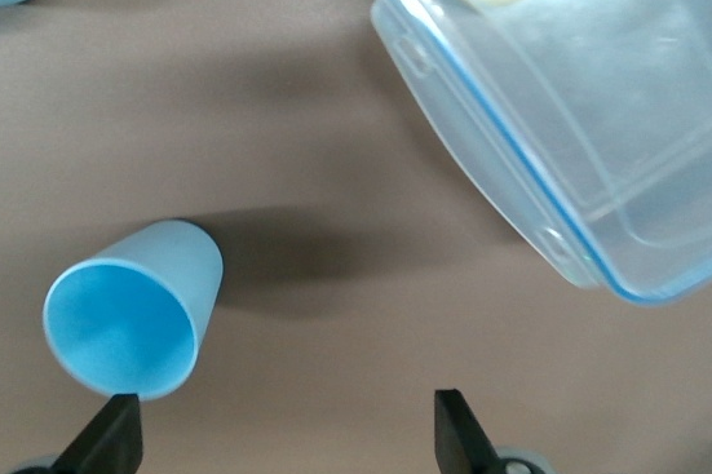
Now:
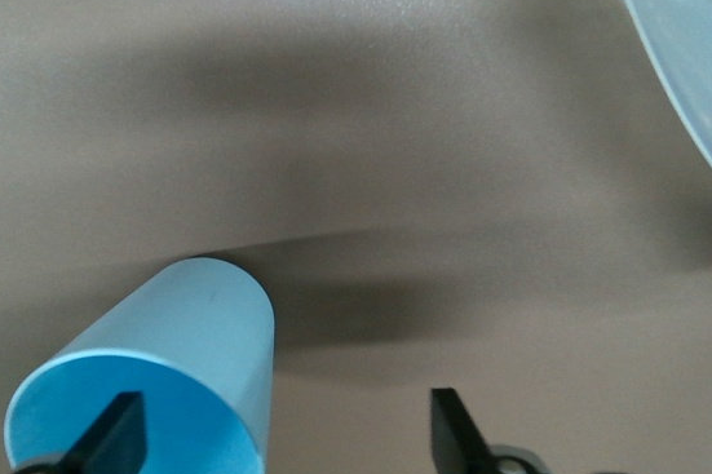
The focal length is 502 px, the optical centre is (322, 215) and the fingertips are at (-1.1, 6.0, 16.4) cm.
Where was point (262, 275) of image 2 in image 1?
[217, 235]
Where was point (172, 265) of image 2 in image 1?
[155, 224]
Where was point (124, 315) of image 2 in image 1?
[121, 247]
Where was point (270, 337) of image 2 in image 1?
[219, 276]
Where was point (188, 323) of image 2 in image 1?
[161, 254]
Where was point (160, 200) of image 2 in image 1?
[149, 179]
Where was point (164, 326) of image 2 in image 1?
[150, 255]
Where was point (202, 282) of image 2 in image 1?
[176, 234]
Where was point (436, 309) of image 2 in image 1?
[335, 261]
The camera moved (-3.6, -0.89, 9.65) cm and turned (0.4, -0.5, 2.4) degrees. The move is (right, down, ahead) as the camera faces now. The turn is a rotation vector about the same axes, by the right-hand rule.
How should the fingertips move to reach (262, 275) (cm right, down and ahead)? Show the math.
Same point in image 1: (217, 235)
Lens distortion: small
With the camera's turn undone = (217, 235) rotated by (-0.4, 0.5, -2.4) degrees = (223, 243)
Parallax in x = 223 - 262 = -39 px
Pixels from centre = 223 - 322 = -99 px
Depth = (focal length * move right - pixels from centre * move ahead) / parallax = (502 * (-3.6) - (-99) * 9.65) / (-39) = (-1807.2 - (-955.35)) / (-39) = -851.85 / (-39) = 21.8 cm
Right of the camera = (x - centre x) * depth / focal length = (262 - 322) * 21.8 / 502 = -2.6 cm
Down from the camera = (y - centre y) * depth / focal length = (275 - 215) * 21.8 / 502 = 2.6 cm
Offset = (right, down, depth) - fingertips = (-2.6, 2.6, 21.8) - (-1.1, 6.0, 16.4) = (-1.5, -3.4, 5.4) cm
Between the fingers? no
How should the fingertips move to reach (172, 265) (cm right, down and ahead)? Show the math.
Same point in image 1: (155, 224)
Lens distortion: small
With the camera's turn undone = (155, 224) rotated by (-0.4, 0.5, -2.4) degrees = (160, 234)
Parallax in y = 234 - 265 = -31 px
Pixels from centre = 234 - 215 = 19 px
Depth = (focal length * move down - pixels from centre * move ahead) / parallax = (502 * (-0.89) - 19 * 9.65) / (-31) = (-446.78 - 183.35) / (-31) = -630.13 / (-31) = 20.3 cm
Right of the camera = (x - centre x) * depth / focal length = (172 - 322) * 20.3 / 502 = -6.1 cm
Down from the camera = (y - centre y) * depth / focal length = (265 - 215) * 20.3 / 502 = 2.0 cm
Offset = (right, down, depth) - fingertips = (-6.1, 2.0, 20.3) - (-1.1, 6.0, 16.4) = (-5.0, -4.0, 3.9) cm
Between the fingers? no
